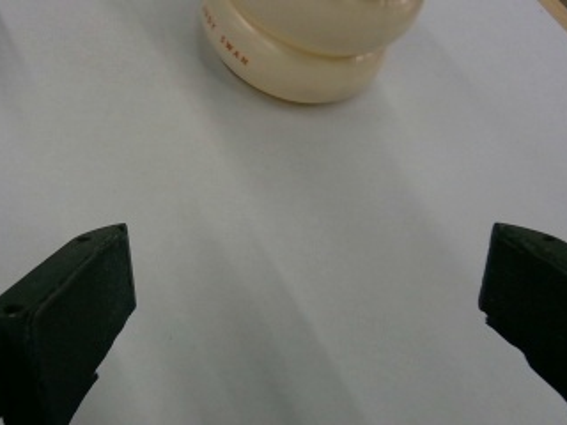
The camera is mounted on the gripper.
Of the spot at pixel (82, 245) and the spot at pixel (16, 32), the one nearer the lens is the spot at pixel (82, 245).
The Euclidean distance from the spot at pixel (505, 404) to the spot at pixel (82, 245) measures 7.2 in.
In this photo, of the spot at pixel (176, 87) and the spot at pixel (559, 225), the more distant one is the spot at pixel (559, 225).
